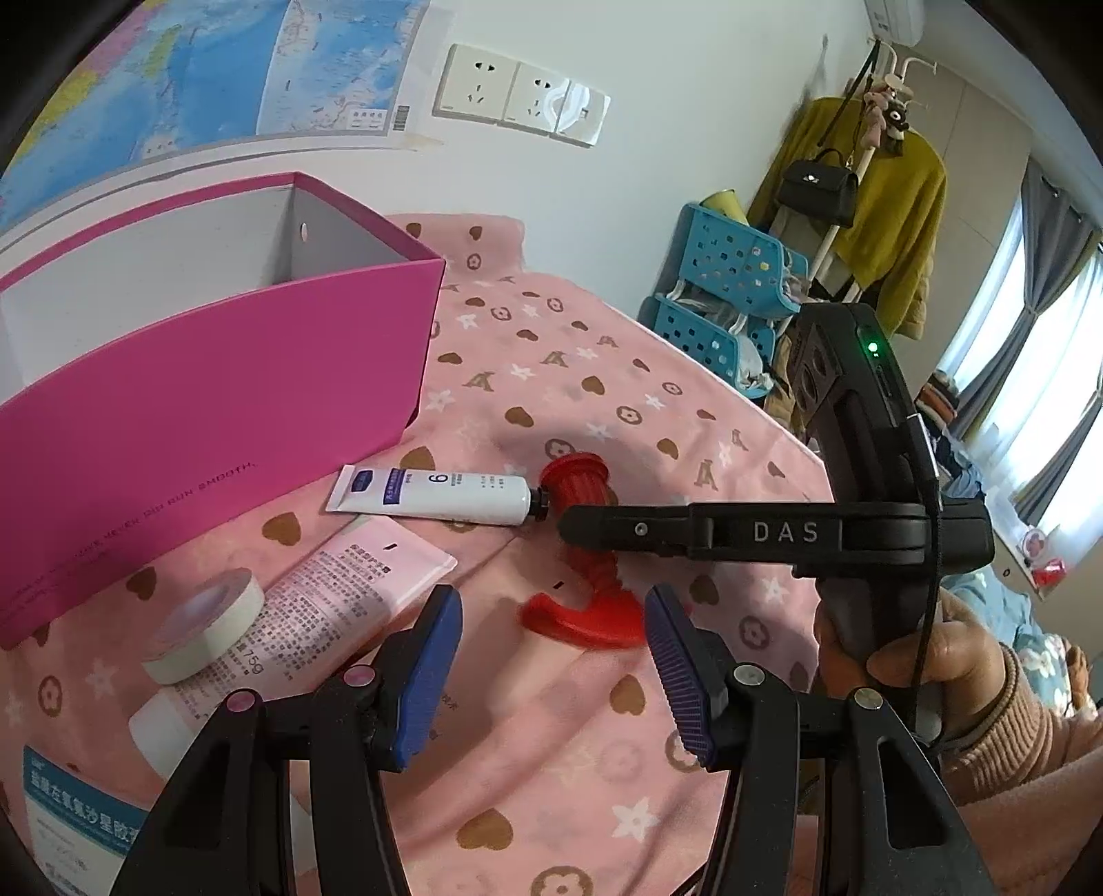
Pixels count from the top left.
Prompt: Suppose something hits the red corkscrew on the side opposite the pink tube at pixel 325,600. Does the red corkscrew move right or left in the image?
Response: left

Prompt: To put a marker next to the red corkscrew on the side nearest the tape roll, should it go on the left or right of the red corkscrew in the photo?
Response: left

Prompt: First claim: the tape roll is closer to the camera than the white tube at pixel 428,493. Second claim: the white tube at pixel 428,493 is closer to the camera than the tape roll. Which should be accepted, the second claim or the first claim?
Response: the first claim

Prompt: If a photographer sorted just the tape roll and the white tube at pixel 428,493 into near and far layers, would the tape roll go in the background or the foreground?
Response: the foreground

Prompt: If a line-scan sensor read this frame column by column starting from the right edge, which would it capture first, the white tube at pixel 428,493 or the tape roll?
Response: the white tube

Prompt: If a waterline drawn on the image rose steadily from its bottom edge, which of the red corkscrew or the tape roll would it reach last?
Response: the red corkscrew

